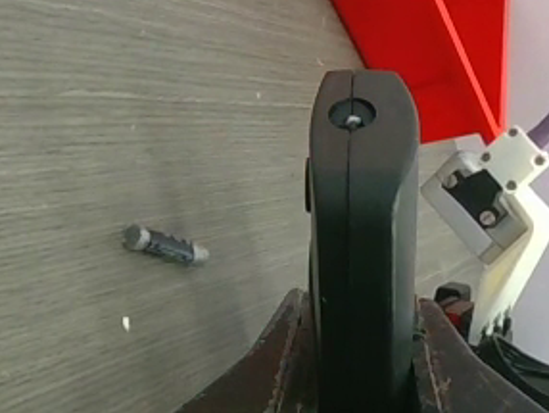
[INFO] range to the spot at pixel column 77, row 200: 29.2 centimetres
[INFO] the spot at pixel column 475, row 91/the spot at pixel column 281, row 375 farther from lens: the spot at pixel column 475, row 91
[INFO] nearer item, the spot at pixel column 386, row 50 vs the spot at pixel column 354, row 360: the spot at pixel column 354, row 360
